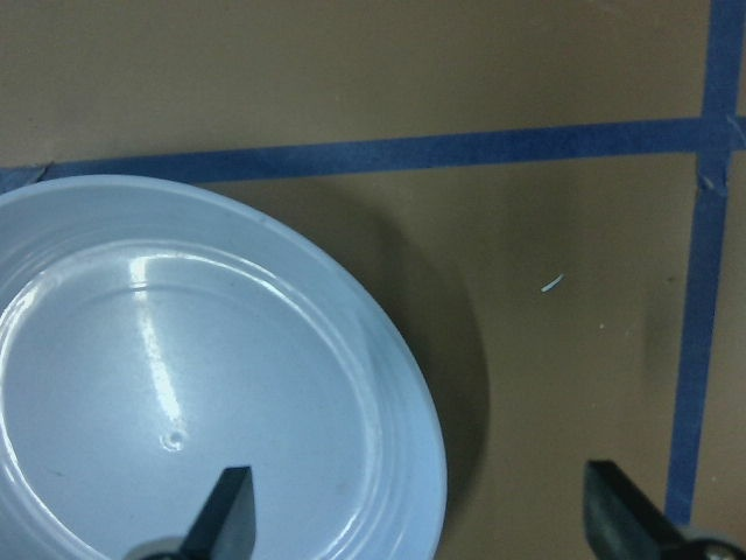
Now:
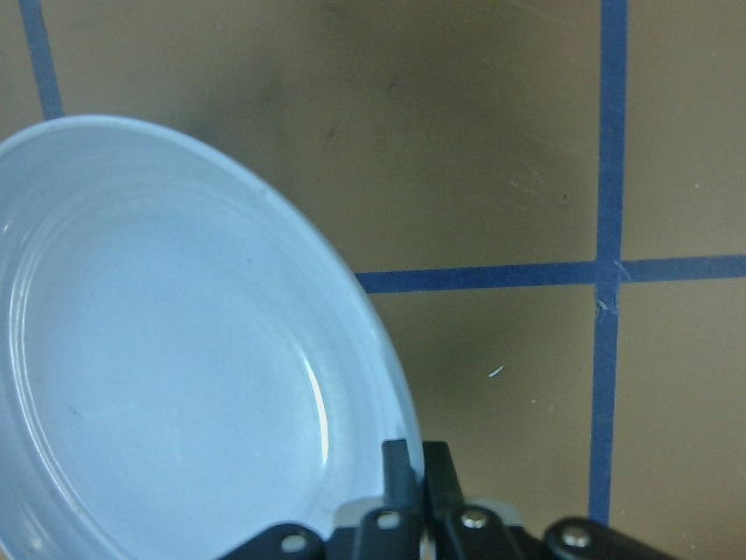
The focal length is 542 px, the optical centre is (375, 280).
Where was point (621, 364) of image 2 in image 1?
[727, 270]
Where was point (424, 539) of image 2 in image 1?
on the gripper
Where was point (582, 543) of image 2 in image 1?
on the gripper
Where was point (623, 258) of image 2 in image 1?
[738, 112]
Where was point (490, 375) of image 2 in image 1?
[543, 289]
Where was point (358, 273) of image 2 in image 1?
[360, 141]
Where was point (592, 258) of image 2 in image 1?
[696, 113]
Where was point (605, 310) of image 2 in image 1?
[710, 191]
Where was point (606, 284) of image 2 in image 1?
[714, 151]
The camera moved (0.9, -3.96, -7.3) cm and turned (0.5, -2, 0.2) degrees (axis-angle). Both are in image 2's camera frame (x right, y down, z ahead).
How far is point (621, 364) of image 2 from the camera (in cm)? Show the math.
In image 1: (727, 270)
Lens distortion: small
Without the rotation = (727, 270) rotated by (-0.5, 2, -0.2) degrees = (754, 273)
Parallax in x = 754 - 621 = 133 px
Pixels from centre = 754 - 375 = 379 px
Depth = (focal length × move right - pixels from centre × move ahead) / parallax = (542 × 0.9 - 379 × (-7.3)) / 133 = (487.8 - (-2766.7)) / 133 = 3254.5 / 133 = 24.5 cm
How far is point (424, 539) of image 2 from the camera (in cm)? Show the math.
In image 1: it moves with the camera, so can't triangulate
Depth by eye ≈ 12.8 cm
